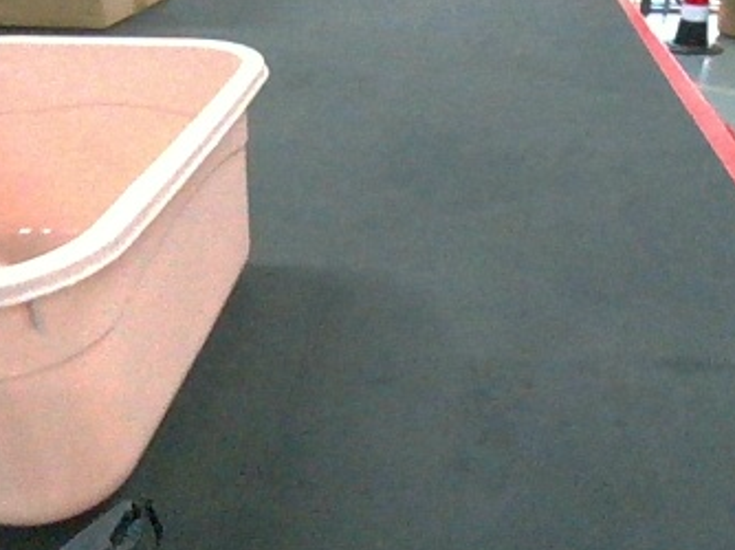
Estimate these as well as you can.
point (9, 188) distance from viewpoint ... 0.62 metres
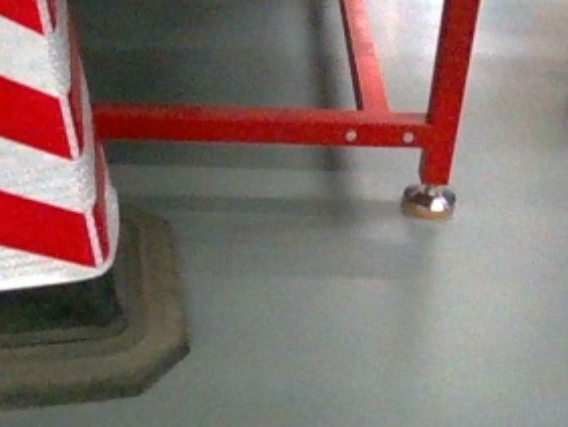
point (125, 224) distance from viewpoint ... 1.10 metres
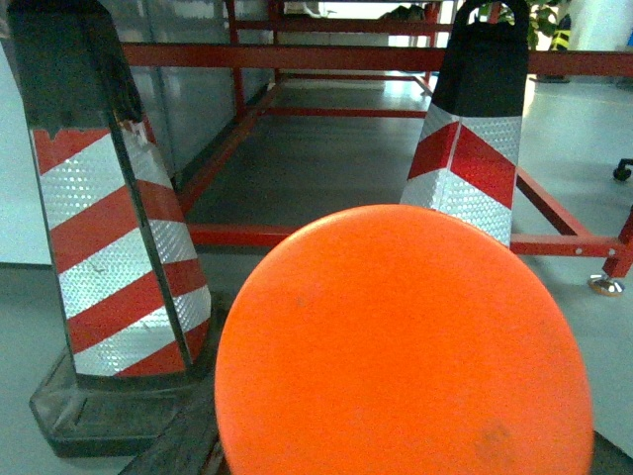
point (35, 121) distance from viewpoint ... 0.49 metres
